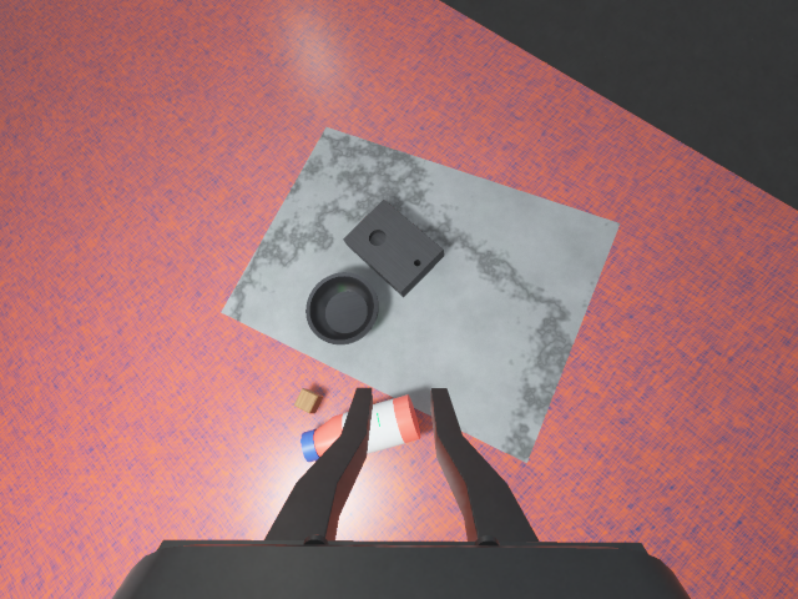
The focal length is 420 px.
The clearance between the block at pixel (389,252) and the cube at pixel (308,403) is 14.0 centimetres.
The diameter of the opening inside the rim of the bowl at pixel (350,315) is 7.2 centimetres.
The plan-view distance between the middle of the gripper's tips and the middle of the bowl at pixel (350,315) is 15.0 centimetres.
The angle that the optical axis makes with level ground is 72°.
